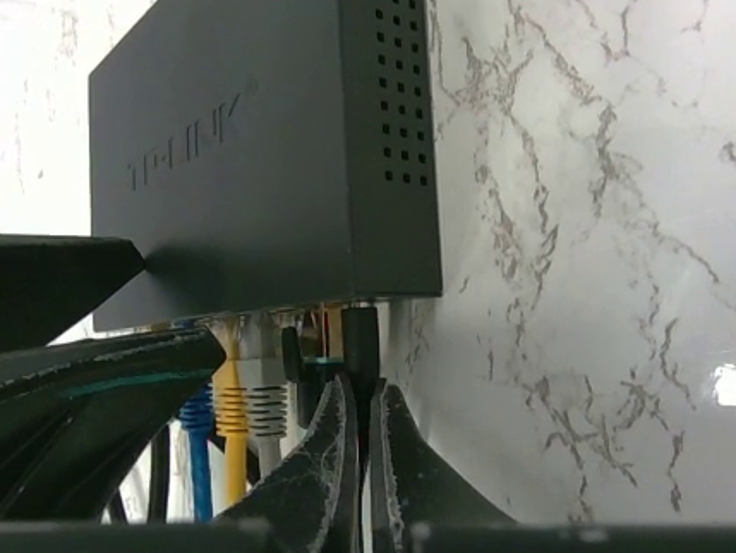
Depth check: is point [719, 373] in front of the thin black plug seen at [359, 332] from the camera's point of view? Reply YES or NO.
YES

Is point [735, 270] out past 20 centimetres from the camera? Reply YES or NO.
NO

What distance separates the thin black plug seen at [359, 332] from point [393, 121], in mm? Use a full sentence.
A straight line from the thin black plug seen at [359, 332] to point [393, 121] would be 46 millimetres long.

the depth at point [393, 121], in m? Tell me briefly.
The camera sees point [393, 121] at a depth of 0.143 metres.

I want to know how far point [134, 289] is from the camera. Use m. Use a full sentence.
From the viewpoint of this photo, point [134, 289] is 0.221 metres away.

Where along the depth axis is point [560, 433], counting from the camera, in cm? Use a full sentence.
Relative to the camera, point [560, 433] sits at a depth of 12.3 centimetres.

